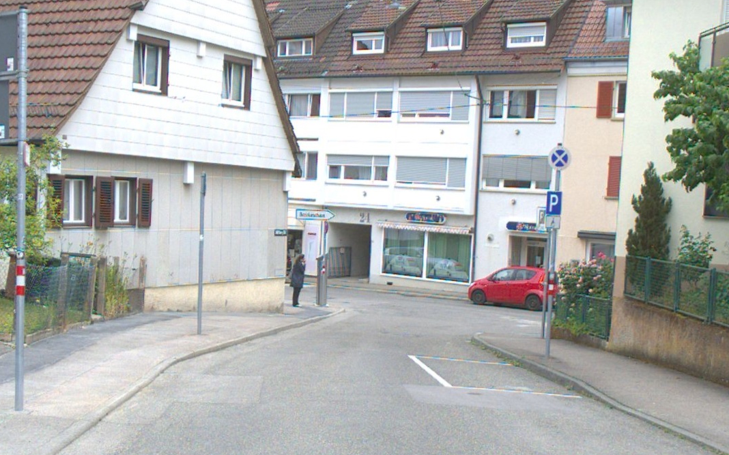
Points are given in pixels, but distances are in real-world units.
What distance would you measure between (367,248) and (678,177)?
127 feet

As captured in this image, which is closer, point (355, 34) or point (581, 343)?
point (581, 343)

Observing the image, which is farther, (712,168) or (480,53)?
(480,53)

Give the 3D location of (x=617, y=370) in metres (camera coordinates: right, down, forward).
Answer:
(4.03, 2.18, 18.05)

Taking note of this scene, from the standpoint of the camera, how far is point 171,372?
50.9ft

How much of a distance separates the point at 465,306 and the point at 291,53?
60.2ft

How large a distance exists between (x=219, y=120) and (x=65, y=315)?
970 centimetres

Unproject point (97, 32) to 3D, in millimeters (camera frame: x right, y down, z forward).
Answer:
(-5805, -4064, 23733)

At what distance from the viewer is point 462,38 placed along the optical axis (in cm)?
4884

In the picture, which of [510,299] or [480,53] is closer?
[510,299]

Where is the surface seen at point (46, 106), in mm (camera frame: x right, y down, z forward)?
(-6671, -2432, 22714)

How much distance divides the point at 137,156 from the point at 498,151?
84.3 ft

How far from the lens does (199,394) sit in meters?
13.1

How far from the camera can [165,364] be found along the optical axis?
15.8 m

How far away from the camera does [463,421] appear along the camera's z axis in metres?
11.6

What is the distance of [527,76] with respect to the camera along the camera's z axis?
1844 inches

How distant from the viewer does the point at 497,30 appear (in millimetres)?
48875

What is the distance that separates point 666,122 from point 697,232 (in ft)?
6.56

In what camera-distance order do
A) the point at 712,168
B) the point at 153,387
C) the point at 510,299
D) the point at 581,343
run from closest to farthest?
the point at 153,387
the point at 712,168
the point at 581,343
the point at 510,299

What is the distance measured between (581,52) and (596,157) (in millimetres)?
4078

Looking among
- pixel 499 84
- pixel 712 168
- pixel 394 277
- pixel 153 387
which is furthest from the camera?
pixel 394 277

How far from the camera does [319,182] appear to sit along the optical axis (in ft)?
173

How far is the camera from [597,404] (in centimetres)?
1464
